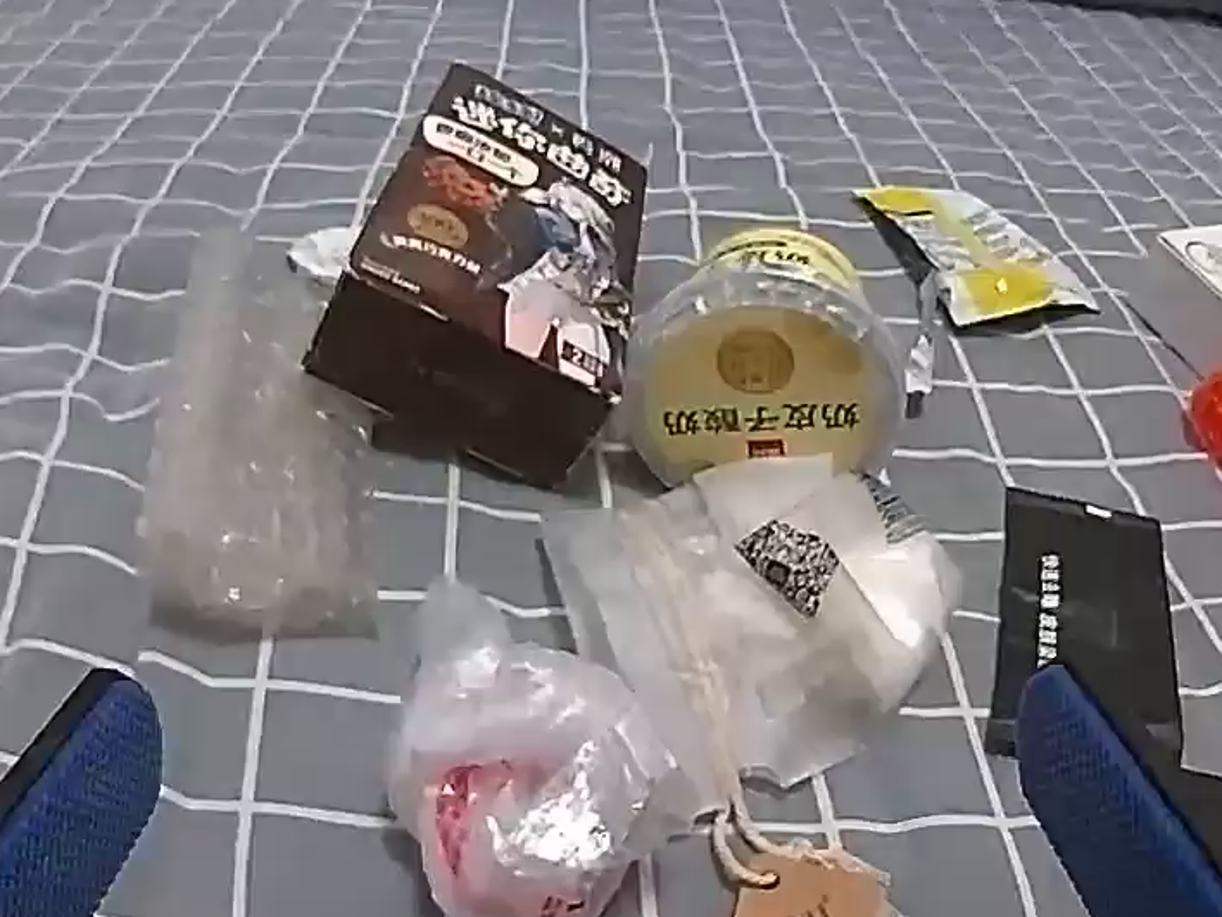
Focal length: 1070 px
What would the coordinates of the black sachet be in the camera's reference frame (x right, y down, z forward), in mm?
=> (159, 73, 304)
